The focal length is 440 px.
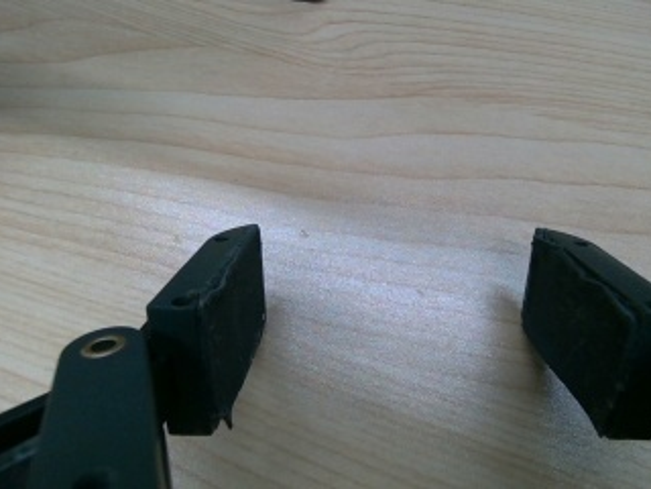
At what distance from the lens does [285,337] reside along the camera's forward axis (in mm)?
104

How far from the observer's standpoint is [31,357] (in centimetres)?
10.6

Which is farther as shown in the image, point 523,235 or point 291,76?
point 291,76

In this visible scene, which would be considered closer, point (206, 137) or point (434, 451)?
point (434, 451)

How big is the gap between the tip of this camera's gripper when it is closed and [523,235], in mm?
36

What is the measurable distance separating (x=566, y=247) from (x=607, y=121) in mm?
80

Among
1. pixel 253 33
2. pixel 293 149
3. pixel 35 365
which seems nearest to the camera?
pixel 35 365

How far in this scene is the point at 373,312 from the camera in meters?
0.106

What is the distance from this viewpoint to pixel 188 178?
129 millimetres

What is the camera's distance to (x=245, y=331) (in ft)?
0.269

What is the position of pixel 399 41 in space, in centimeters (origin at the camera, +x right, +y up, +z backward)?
(2.6, 7.1, -15.3)

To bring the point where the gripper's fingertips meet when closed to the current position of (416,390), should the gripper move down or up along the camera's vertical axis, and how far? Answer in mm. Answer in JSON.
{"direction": "down", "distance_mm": 26}

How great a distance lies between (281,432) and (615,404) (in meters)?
0.063

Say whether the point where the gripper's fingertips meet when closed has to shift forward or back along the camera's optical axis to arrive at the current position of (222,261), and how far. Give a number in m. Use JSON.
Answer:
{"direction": "back", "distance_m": 0.034}

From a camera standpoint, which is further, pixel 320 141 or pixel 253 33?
pixel 253 33

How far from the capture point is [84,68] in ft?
0.504

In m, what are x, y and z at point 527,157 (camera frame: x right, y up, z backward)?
(0.060, 0.026, -0.126)

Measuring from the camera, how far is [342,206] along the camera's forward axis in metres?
0.121

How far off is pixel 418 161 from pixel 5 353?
113 millimetres

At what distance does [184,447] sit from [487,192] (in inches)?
3.84

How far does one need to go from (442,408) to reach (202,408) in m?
0.052

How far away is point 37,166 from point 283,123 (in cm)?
7.2

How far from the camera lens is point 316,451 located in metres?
0.092

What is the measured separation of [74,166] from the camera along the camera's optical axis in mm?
133

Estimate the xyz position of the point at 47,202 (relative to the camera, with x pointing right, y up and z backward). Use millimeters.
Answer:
(-76, 11, -127)

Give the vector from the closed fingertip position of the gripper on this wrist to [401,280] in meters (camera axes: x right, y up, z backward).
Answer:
(0.002, -0.002, 0.002)

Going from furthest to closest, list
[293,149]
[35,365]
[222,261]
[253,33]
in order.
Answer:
[253,33] → [293,149] → [35,365] → [222,261]
